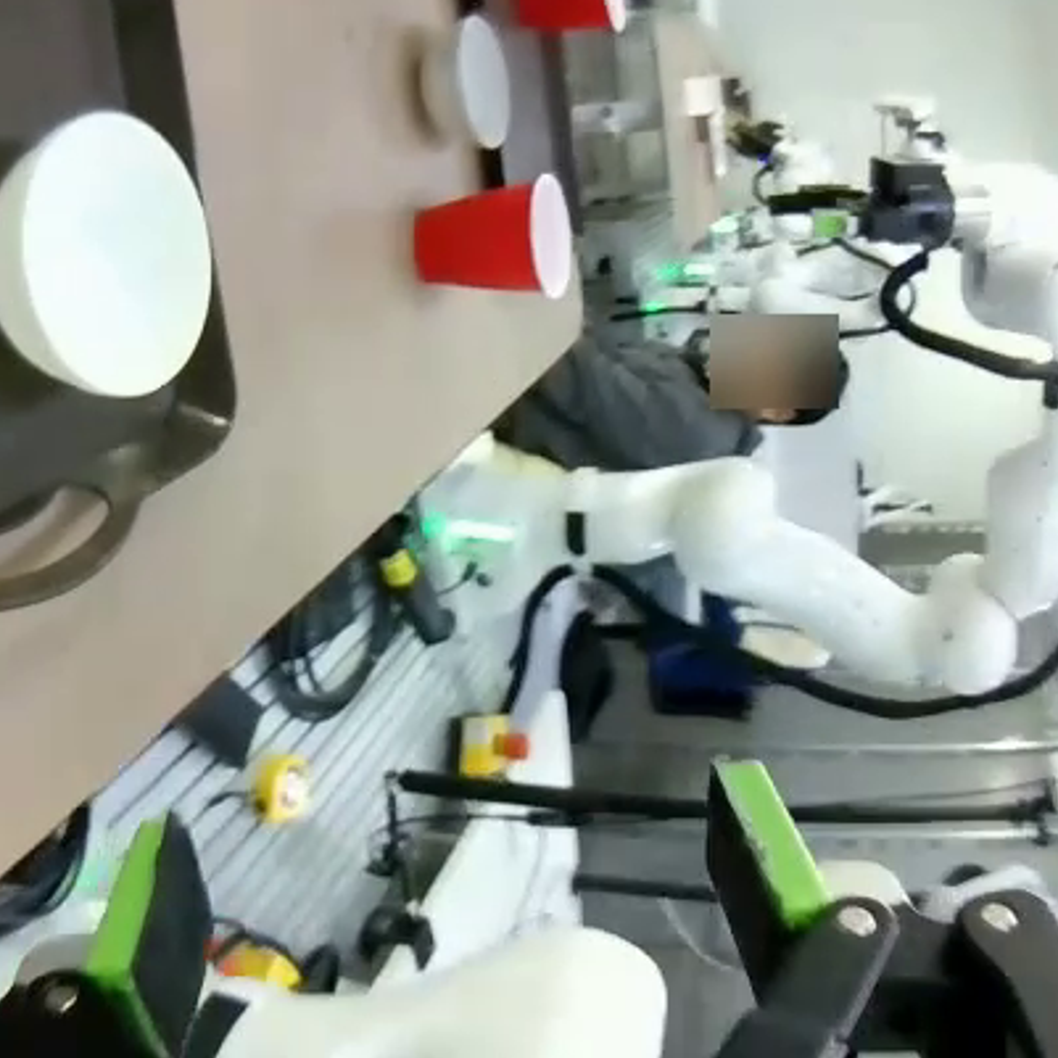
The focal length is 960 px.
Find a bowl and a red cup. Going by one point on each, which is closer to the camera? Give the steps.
Bowl: at (93, 241), depth ≈ 34.4 cm
Red cup: at (499, 241), depth ≈ 71.0 cm
Depths: 34.4 < 71.0
Closer: bowl
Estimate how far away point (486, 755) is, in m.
1.18
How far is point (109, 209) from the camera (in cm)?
35.1
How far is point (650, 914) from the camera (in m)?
2.81
